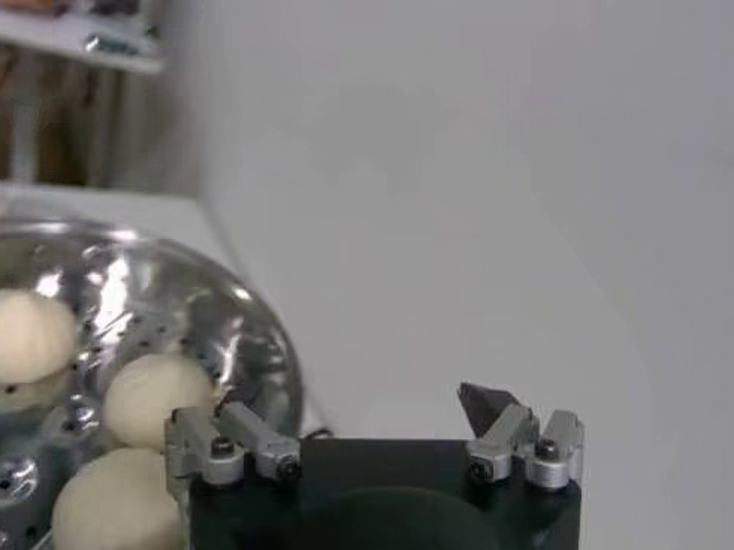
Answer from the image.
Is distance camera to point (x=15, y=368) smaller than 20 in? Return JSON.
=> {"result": true}
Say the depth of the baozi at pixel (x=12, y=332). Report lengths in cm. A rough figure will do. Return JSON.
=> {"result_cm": 33}
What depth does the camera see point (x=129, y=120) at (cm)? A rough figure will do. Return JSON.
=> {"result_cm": 149}
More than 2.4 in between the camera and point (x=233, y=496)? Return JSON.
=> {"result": true}
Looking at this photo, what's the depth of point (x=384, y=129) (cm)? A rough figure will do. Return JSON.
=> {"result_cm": 53}
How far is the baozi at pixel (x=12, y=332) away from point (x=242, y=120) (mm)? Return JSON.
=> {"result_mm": 600}
